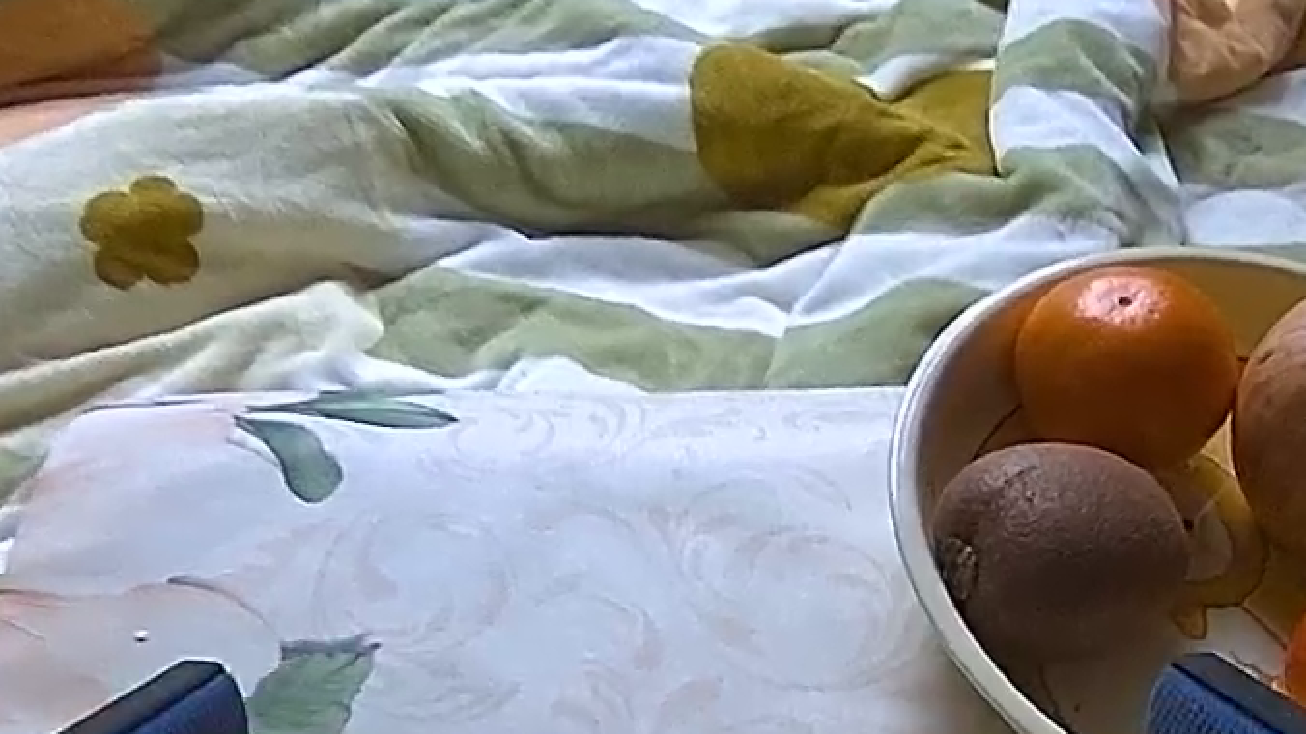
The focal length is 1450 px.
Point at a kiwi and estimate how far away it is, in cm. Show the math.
Pixel: (1055, 545)
Endpoints: (1027, 445), (1096, 652)
Span in the image = √((1096 − 1027)² + (652 − 445)²) = 218 px
True span ≈ 5.0 cm
Distance = focal length × true span ÷ span in the image = 1450 × 5.0 ÷ 218 = 33.3 cm
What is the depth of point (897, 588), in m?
0.35
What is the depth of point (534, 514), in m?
0.37
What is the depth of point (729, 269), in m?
0.73
